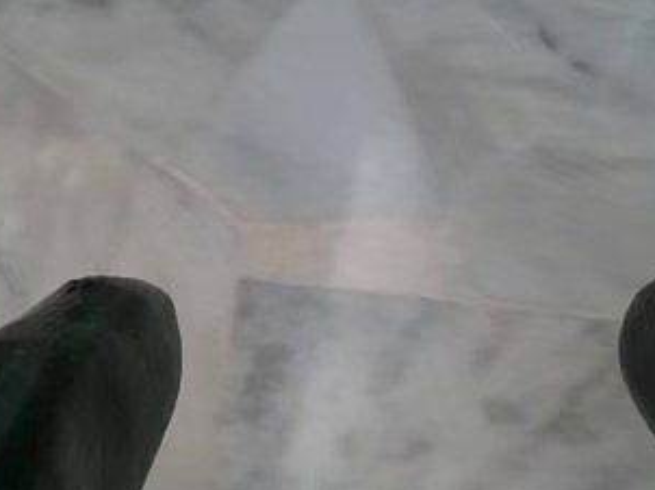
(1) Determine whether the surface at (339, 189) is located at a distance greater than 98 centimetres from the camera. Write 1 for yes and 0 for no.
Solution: 0
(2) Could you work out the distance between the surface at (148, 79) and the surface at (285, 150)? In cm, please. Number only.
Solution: 15.3
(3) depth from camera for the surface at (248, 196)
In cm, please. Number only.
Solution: 75.6
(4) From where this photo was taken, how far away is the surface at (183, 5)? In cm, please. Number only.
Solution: 84.3
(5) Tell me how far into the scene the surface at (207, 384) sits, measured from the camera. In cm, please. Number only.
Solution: 70.7
